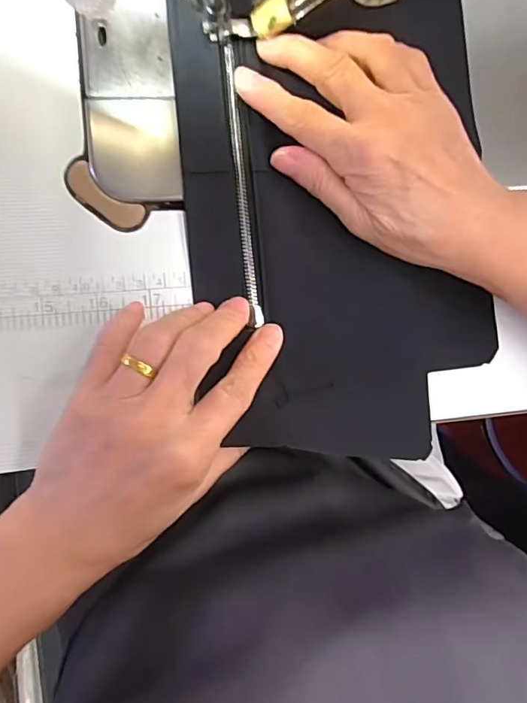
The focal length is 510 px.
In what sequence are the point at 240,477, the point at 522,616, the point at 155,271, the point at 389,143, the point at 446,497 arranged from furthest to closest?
the point at 446,497 → the point at 240,477 → the point at 155,271 → the point at 389,143 → the point at 522,616

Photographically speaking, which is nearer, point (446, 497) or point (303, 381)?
point (303, 381)

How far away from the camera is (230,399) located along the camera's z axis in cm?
22.8

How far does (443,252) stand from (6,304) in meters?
0.211

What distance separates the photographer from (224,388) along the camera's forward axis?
0.229 metres

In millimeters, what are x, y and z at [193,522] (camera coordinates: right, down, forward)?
(-47, 115, 344)

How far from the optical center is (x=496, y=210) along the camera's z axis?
24.1 cm

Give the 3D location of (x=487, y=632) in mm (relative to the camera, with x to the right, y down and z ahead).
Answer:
(79, 99, 182)

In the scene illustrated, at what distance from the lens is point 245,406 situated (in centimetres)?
23.3

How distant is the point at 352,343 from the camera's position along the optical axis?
0.261m

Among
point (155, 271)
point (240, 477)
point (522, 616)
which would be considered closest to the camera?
point (522, 616)

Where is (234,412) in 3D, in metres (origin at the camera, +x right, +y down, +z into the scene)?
(-0.013, 0.027, 0.229)

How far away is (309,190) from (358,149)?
33 mm

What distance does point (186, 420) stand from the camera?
0.216m

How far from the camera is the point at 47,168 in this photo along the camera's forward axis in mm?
243

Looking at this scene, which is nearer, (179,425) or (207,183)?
(179,425)

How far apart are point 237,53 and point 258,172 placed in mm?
66

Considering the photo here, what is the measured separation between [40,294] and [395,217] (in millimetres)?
173

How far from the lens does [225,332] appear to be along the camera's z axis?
0.228m

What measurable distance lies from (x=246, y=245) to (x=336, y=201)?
50 millimetres

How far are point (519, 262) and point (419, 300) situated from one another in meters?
0.049

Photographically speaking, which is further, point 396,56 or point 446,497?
point 446,497

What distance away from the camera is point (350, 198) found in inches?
9.65
